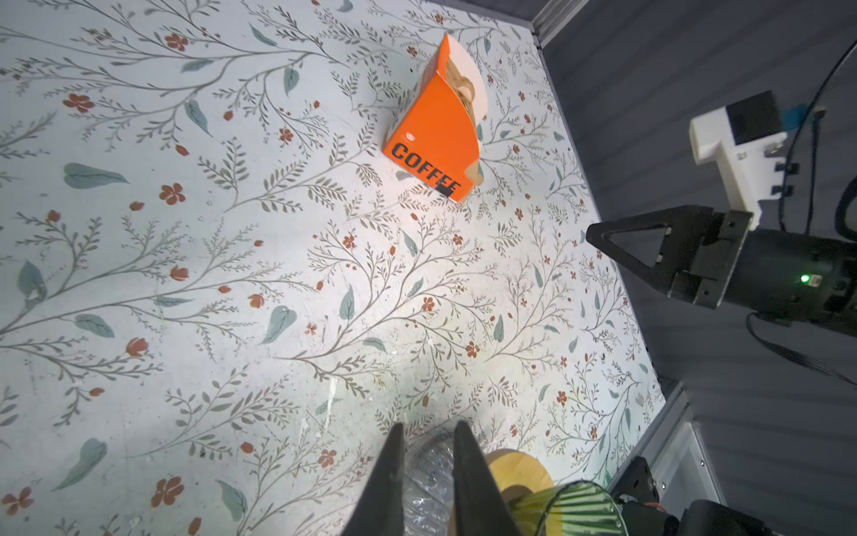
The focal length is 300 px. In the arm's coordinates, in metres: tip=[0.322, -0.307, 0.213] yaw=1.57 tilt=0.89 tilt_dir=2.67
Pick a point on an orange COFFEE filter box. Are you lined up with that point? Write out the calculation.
Orange COFFEE filter box: pixel (433, 144)
Going straight down, the gripper lands at: (312, 395)
Error right in the picture ≈ 0.088 m
Error up in the picture ≈ 0.230 m
Picture right, in the arm's axes = (cos(yaw), sin(yaw)) = (cos(1.57), sin(1.57)) = (0.001, 1.000)
Picture up, in the arm's axes = (-sin(yaw), cos(yaw)) = (-1.000, 0.001)
Move = error right · picture right + error up · picture up = 0.088 · (0.001, 1.000) + 0.230 · (-1.000, 0.001) = (-0.230, 0.088) m
Goal = tip + move = (0.322, -0.307) + (-0.230, 0.088) = (0.092, -0.219) m
Length of the move = √((-0.230)² + 0.088²) = 0.246 m
Lined up (within 0.02 m)? 0.246 ≥ 0.02, so no
